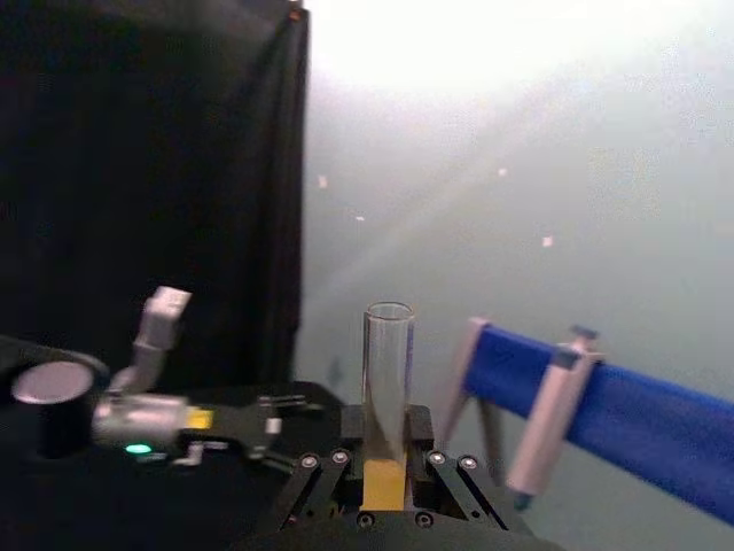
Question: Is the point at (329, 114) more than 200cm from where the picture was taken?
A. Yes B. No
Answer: B.

